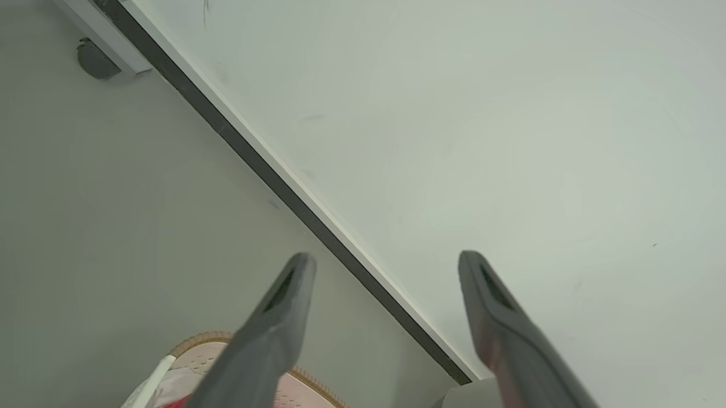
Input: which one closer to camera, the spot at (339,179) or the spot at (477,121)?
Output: I'd say the spot at (477,121).
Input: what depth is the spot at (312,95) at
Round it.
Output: That's 0.69 metres.
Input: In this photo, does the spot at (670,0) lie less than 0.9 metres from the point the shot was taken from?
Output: yep
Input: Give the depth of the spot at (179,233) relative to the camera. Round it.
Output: 0.59 metres or so.
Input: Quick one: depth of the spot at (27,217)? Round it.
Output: 0.44 metres from the camera.
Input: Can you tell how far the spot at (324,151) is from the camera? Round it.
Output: About 0.74 metres from the camera.
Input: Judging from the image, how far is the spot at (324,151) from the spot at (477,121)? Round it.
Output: Roughly 0.30 metres in a straight line.
